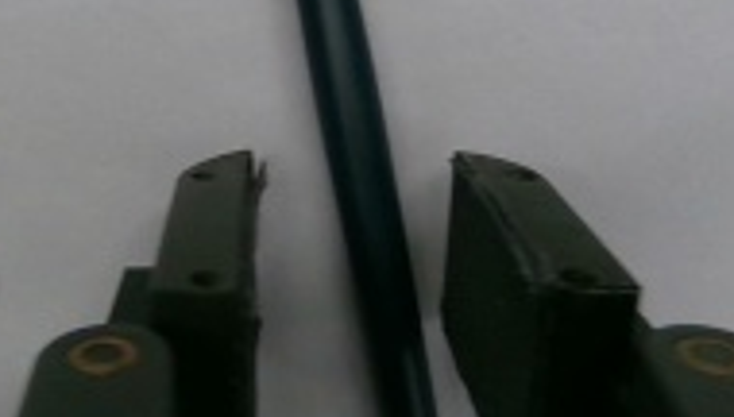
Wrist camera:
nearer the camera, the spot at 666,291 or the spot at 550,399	The spot at 550,399.
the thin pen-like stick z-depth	107 mm.
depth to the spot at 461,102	111 mm.
